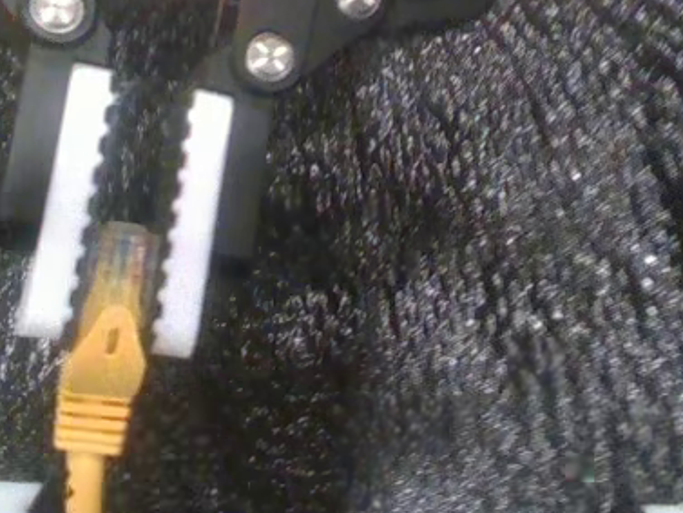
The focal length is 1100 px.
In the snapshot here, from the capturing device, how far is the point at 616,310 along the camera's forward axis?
19.01 inches

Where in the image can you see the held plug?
(120, 269)

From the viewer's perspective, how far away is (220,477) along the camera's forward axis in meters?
0.46

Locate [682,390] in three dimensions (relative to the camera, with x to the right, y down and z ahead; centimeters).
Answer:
(14.7, 5.8, 47.9)

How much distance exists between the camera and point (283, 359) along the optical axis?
0.47 meters

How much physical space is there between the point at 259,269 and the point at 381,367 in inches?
2.65

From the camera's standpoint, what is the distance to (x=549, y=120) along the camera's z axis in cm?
49.4

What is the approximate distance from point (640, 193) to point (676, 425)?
0.336 ft

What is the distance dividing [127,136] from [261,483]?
16.0 cm

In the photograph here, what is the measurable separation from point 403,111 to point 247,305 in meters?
0.11

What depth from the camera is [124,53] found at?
1.597 ft

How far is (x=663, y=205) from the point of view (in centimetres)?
49.1

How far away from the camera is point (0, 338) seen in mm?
467

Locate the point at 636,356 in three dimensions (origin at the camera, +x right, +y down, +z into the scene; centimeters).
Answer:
(12.8, 4.3, 48.0)

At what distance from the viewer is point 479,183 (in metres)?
0.49
